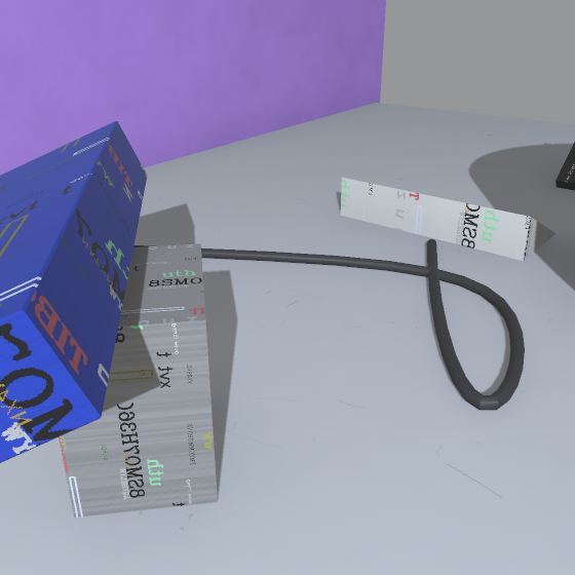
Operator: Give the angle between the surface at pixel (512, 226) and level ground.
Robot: 90°
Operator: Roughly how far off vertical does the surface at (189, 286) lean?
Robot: 90°
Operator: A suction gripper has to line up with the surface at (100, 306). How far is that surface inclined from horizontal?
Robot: 67°
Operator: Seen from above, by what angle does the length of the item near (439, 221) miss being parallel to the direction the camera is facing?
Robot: 51°
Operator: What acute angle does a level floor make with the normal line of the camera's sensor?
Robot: 26°
